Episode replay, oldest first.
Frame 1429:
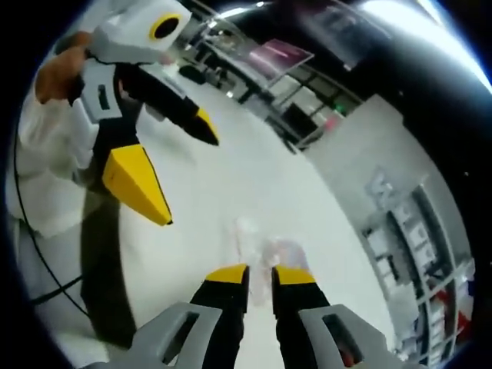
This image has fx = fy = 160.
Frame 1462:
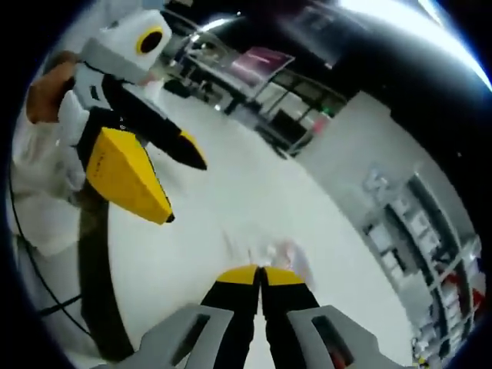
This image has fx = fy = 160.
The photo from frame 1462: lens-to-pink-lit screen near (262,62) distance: 56 centimeters.
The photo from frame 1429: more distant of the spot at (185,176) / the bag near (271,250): The bag near (271,250).
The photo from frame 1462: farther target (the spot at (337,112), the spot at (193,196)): The spot at (337,112).
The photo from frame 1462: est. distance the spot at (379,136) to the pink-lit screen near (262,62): 273 centimeters.
